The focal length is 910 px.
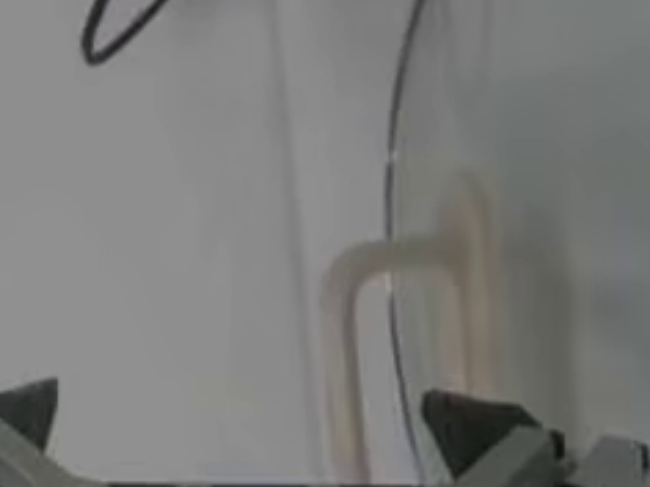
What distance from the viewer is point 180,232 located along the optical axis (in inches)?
23.17

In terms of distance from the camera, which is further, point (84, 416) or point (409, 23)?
point (84, 416)

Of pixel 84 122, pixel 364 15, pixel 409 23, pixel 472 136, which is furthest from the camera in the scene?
pixel 84 122

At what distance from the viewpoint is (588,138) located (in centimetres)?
23.9

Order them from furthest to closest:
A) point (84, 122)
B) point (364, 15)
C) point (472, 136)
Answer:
point (84, 122) → point (364, 15) → point (472, 136)

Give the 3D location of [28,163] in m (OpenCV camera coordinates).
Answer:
(-0.191, -0.051, 0.562)

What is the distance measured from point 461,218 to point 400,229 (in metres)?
0.139

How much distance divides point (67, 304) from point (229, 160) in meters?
0.141

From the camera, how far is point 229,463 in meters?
0.605

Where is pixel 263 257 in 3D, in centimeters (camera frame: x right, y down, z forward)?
(-4.3, 0.9, 60.2)

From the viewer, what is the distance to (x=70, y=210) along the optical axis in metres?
0.571

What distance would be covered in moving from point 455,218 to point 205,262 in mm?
362

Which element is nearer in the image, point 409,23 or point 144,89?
point 409,23

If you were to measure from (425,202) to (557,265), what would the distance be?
100 millimetres

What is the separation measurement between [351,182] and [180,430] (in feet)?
0.746

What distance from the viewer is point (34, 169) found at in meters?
0.563

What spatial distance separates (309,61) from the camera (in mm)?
525

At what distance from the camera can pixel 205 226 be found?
592mm

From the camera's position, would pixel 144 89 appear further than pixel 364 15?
Yes

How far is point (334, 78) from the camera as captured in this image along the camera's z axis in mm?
476

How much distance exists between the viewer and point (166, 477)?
23.46 inches

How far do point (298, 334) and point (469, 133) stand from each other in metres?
0.324

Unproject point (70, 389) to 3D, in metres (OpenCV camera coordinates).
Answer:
(-0.166, 0.095, 0.579)
